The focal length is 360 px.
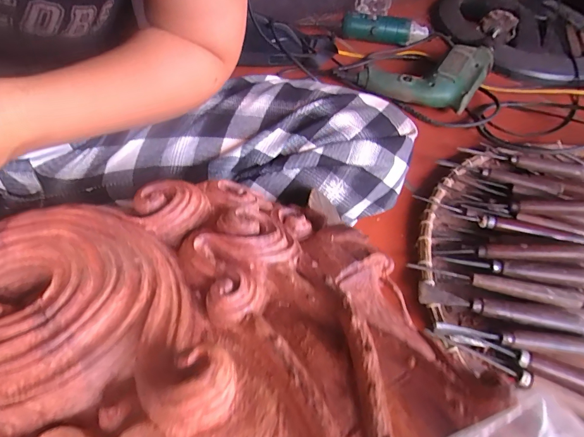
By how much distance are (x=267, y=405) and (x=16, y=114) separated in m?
0.182

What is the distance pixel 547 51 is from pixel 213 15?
0.680 meters

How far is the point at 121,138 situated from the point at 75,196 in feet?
0.265

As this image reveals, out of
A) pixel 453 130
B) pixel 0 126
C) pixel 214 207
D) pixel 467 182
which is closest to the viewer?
pixel 0 126

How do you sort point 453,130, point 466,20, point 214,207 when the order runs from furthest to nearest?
point 466,20, point 453,130, point 214,207

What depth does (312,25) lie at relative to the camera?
0.787m

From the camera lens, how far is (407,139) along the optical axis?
412 mm

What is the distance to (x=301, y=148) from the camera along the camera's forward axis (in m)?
0.388

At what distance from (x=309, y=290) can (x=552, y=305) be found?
1.126ft

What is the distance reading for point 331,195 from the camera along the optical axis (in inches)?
15.42

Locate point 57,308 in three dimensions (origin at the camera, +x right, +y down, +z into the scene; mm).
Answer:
(-103, 40, 159)

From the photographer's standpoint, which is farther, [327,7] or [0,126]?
[327,7]

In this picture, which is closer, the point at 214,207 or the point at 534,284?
the point at 214,207

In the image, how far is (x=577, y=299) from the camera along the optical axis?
15.65 inches

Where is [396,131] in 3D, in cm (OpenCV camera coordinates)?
(11.7, -9.8, 40.8)

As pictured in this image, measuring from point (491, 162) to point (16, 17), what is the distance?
23.13 inches

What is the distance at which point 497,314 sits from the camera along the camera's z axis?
388 mm

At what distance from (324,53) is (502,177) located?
0.376 m

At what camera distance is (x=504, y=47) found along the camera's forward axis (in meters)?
0.703

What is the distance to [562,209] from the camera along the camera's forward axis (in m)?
0.464

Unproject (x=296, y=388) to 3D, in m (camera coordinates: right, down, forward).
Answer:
(0.002, 0.069, 0.148)

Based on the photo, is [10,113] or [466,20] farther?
[466,20]

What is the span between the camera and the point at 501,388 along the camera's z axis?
0.410 ft
